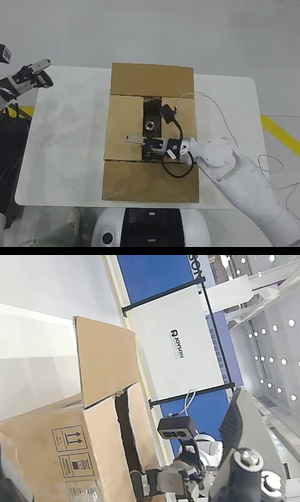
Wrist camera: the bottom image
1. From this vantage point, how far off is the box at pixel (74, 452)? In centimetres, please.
Maybe 30.1 centimetres.
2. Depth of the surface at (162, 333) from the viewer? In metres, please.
3.265 metres or so.
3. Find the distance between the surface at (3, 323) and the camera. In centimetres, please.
It's 39.8 centimetres away.
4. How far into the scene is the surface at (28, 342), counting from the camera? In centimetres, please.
Depth: 45.3 centimetres.
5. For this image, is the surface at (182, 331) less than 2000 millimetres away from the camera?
nope
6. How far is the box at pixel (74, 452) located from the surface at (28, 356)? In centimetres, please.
approx 24.6 centimetres
